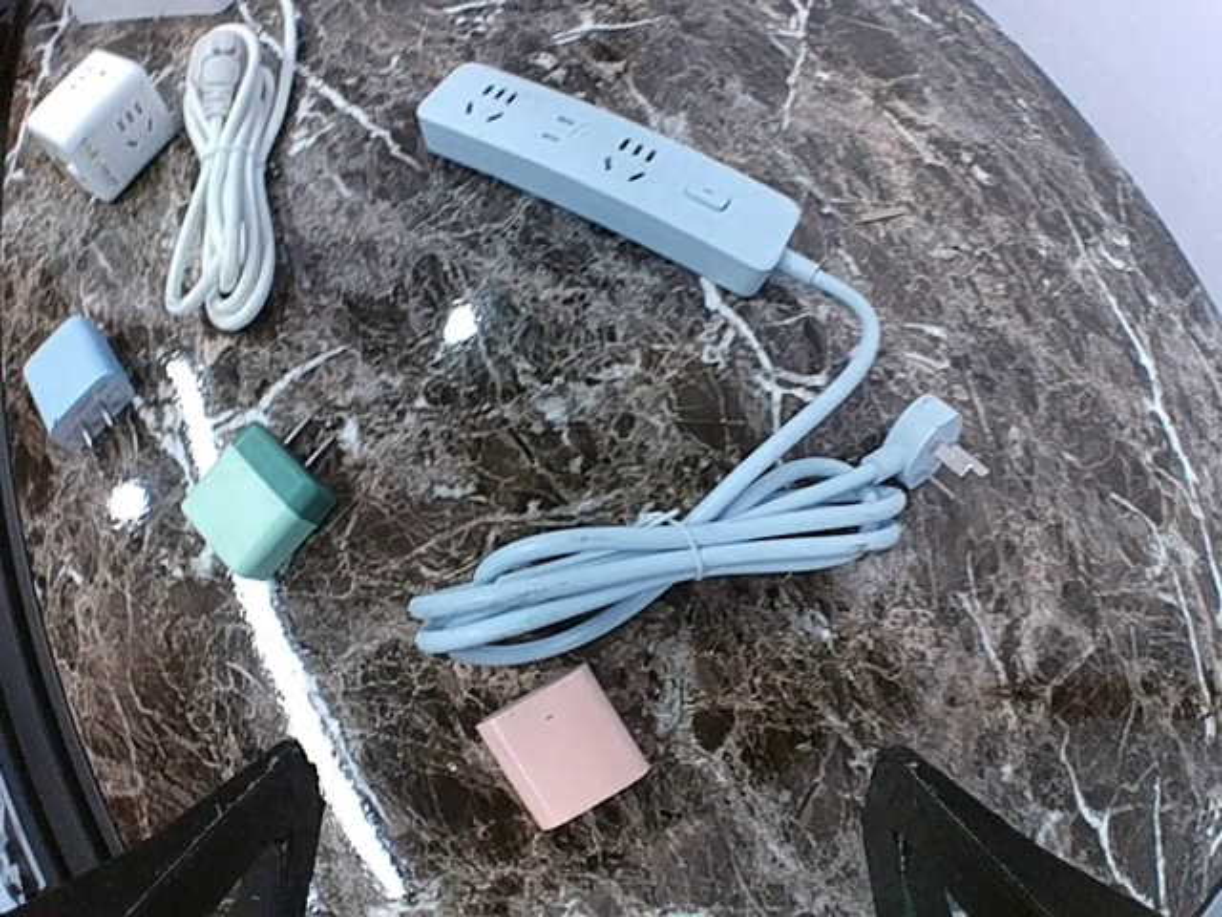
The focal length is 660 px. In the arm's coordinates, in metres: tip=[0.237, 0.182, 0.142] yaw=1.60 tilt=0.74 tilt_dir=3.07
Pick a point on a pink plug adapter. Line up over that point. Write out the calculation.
Pink plug adapter: at (562, 746)
Where the gripper would land: (568, 723)
Gap right in the image ≈ -0.002 m
Gap up in the image ≈ -0.007 m
Image right, in the arm's axes = (cos(yaw), sin(yaw)) = (cos(1.60), sin(1.60)) = (-0.029, 1.000)
Image up, in the arm's axes = (-sin(yaw), cos(yaw)) = (-1.000, -0.029)
Move = gap right · image right + gap up · image up = -0.002 · (-0.029, 1.000) + (-0.007) · (-1.000, -0.029) = (0.007, -0.002) m
New position = tip + move = (0.237, 0.182) + (0.007, -0.002) = (0.244, 0.180) m
Distance to move = √(0.007² + (-0.002)²) = 0.007 m
Lined up before moving (within 0.02 m)? 0.007 < 0.02, so yes
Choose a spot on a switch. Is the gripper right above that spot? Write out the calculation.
Switch: at (701, 191)
Where the gripper would land: (568, 723)
Gap right in the image ≈ 0.054 m
Gap up in the image ≈ 0.200 m
Image right, in the arm's axes = (cos(yaw), sin(yaw)) = (cos(1.60), sin(1.60)) = (-0.029, 1.000)
Image up, in the arm's axes = (-sin(yaw), cos(yaw)) = (-1.000, -0.029)
Move = gap right · image right + gap up · image up = 0.054 · (-0.029, 1.000) + 0.200 · (-1.000, -0.029) = (-0.202, 0.048) m
New position = tip + move = (0.237, 0.182) + (-0.202, 0.048) = (0.035, 0.230) m
Distance to move = √((-0.202)² + 0.048²) = 0.208 m
Lined up (within 0.02 m)? 0.208 ≥ 0.02, so no
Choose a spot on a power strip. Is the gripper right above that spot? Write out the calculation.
Power strip: at (510, 128)
Where the gripper would land: (568, 723)
Gap right in the image ≈ -0.026 m
Gap up in the image ≈ 0.234 m
Image right, in the arm's axes = (cos(yaw), sin(yaw)) = (cos(1.60), sin(1.60)) = (-0.029, 1.000)
Image up, in the arm's axes = (-sin(yaw), cos(yaw)) = (-1.000, -0.029)
Move = gap right · image right + gap up · image up = -0.026 · (-0.029, 1.000) + 0.234 · (-1.000, -0.029) = (-0.233, -0.033) m
New position = tip + move = (0.237, 0.182) + (-0.233, -0.033) = (0.004, 0.149) m
Distance to move = √((-0.233)² + (-0.033)²) = 0.235 m
Lined up (within 0.02 m)? 0.235 ≥ 0.02, so no
